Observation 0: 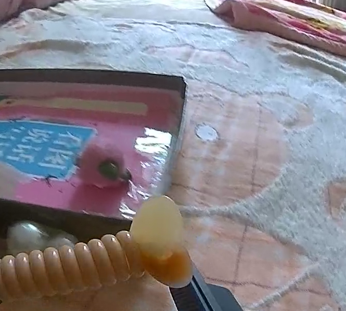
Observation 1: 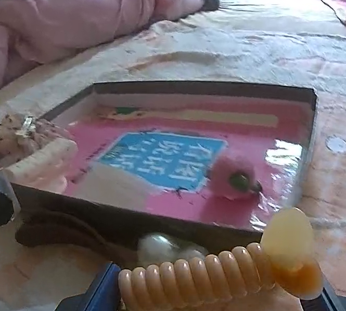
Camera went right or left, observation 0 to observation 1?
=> left
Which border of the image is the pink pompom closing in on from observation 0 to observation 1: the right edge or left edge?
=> right edge
